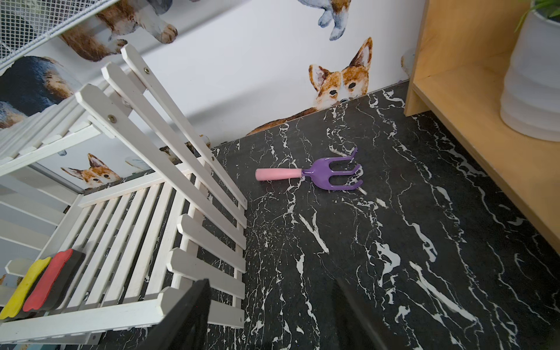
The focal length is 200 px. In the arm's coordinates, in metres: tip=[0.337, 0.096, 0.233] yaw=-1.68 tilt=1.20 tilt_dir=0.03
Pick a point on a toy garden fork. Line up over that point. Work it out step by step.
Toy garden fork: at (330, 174)
Where the gripper would land: (330, 332)
Gap right in the picture ≈ 0.042 m
Gap up in the picture ≈ 0.229 m
Picture right, in the arm's axes = (cos(yaw), sin(yaw)) = (cos(-1.68), sin(-1.68)) = (-0.109, -0.994)
Picture up, in the arm's axes = (-sin(yaw), cos(yaw)) = (0.994, -0.109)
Move = gap right * picture right + gap up * picture up = 0.042 * (-0.109, -0.994) + 0.229 * (0.994, -0.109) = (0.223, -0.067) m
Goal = tip + move = (0.337, 0.096) + (0.223, -0.067) = (0.560, 0.029) m
Length of the move = sqrt(0.223^2 + (-0.067)^2) = 0.233 m
Lined up before the move (within 0.02 m)? 0.233 >= 0.02, so no
